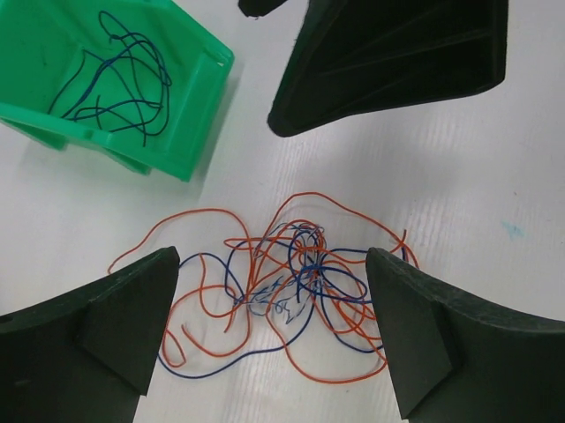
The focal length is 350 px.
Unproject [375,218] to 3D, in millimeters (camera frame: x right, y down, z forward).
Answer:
(74, 1, 283)

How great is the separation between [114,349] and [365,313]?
0.209m

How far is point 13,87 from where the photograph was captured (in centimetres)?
29.3

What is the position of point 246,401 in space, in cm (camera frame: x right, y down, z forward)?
(-3.0, 14.3, 26.5)

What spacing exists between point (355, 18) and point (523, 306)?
0.262m

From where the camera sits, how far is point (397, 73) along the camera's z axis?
4.56 inches

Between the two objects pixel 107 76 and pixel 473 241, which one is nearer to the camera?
pixel 473 241

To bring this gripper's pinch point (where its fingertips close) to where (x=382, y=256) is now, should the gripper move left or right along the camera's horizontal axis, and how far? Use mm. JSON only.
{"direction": "right", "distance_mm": 43}

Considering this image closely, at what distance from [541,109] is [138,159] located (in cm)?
32.8

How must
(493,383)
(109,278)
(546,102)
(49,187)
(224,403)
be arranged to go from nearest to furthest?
1. (493,383)
2. (109,278)
3. (224,403)
4. (546,102)
5. (49,187)

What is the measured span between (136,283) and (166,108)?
0.820 ft

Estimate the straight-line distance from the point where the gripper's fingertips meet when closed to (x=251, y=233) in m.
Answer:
0.143

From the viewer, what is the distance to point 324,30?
3.69 inches

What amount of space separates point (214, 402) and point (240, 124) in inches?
9.15

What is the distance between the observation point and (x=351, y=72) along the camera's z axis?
0.369 feet

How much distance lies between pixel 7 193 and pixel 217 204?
8.03 inches

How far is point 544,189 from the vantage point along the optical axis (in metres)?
0.275

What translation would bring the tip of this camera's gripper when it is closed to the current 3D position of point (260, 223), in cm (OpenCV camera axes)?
(-1.5, -1.0, 14.2)

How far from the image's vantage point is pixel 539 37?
11.84 inches

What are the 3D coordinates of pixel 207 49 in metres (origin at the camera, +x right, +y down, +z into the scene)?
(-0.062, -0.135, 0.277)

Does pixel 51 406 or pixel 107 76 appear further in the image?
pixel 107 76

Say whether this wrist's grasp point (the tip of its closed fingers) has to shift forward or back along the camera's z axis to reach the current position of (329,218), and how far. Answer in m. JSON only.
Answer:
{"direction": "forward", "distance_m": 0.137}

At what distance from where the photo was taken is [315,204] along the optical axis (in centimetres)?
29.0

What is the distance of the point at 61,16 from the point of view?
0.296 meters

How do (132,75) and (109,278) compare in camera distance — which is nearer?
(109,278)

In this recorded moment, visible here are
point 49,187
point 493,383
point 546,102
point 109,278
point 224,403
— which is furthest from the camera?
point 49,187

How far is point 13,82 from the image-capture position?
29.2cm
